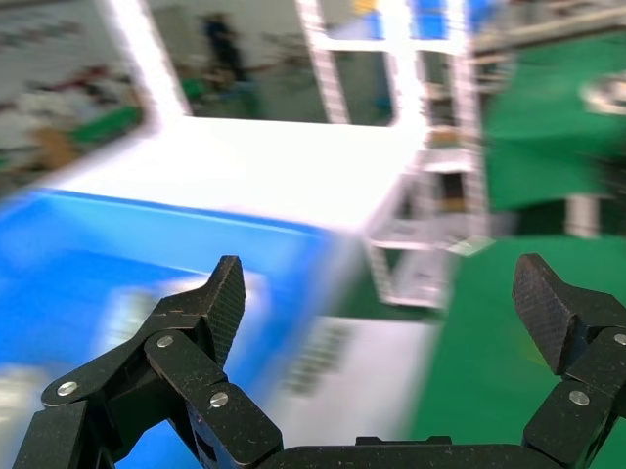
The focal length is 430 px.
**Question:** what is distance of the surface at (x=597, y=278) to the camera
Use m. Answer in a sentence.
**Answer:** That's 0.619 m.

**Question:** Tell me if the surface at (x=525, y=174) is nearer to the camera than 2.7 m.
**Answer:** yep

**Question:** What depth does the camera see the surface at (x=469, y=408) at? Use m. Tell me briefly.
**Answer:** Close to 0.520 m.

**Question:** Judge whether the surface at (x=315, y=401) lies more than 0.3 m away from the camera.
**Answer:** yep

**Question:** In this photo, does the surface at (x=549, y=377) lie less than 0.9 m from the point the shot was taken from?
**Answer:** yep

**Question:** Estimate the distance that separates the surface at (x=476, y=280) and the surface at (x=549, y=377). Use m. Tell me briefly.
**Answer:** Straight line: 0.218 m.

